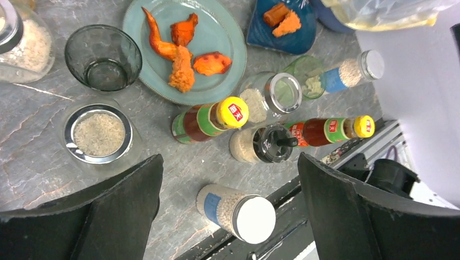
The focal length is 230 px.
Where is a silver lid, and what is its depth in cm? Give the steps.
Pixel: (96, 108)
Edge pixels: (97, 104), (97, 163)
Size in the image = 163 - 104 = 59 px
Actual size ≈ 6.6 cm
Distance = focal length * actual size / size in the image = 230 * 6.6 / 59 = 25.7 cm
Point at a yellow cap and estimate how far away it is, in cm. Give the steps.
Pixel: (232, 108)
Edge pixels: (232, 96), (232, 128)
Size in the image = 128 - 96 = 32 px
Actual size ≈ 3.2 cm
Distance = focal length * actual size / size in the image = 230 * 3.2 / 32 = 23.0 cm
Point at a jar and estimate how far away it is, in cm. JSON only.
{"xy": [26, 39], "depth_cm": 25.7}
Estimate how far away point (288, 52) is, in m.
0.498
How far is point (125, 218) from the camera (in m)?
0.095
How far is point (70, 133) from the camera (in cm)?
24.4
